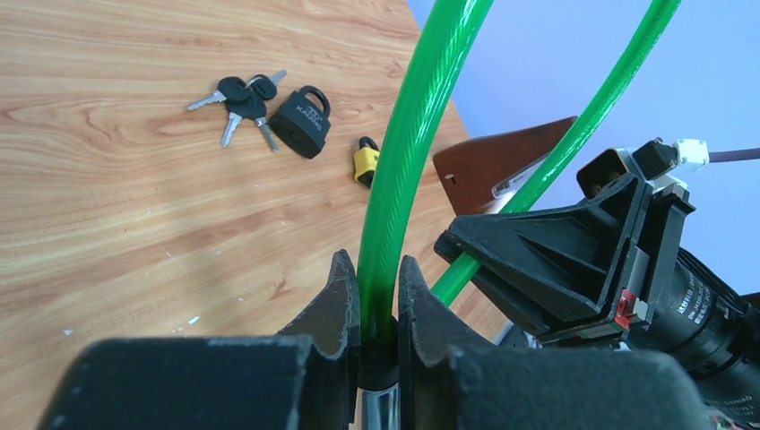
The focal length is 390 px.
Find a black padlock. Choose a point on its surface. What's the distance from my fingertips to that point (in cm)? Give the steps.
Where the fingertips would meet: at (383, 264), depth ~ 14.9 cm
Black padlock: at (299, 124), depth ~ 37.3 cm
Forward = object depth - fingertip depth = 37.3 - 14.9 = 22.4 cm
Right of the fingertips ~ -8.3 cm
Down from the fingertips ~ -10.8 cm
Straight-line distance = sqrt(forward**2 + right**2 + down**2) = sqrt(22.4**2 + (-8.3)**2 + (-10.8)**2) = 26.2 cm
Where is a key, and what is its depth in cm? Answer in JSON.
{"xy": [233, 91], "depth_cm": 34.7}
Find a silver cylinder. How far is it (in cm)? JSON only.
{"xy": [378, 400], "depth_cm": 11.2}
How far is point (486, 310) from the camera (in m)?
0.564
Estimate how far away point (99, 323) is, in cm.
23.2
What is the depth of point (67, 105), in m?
0.259
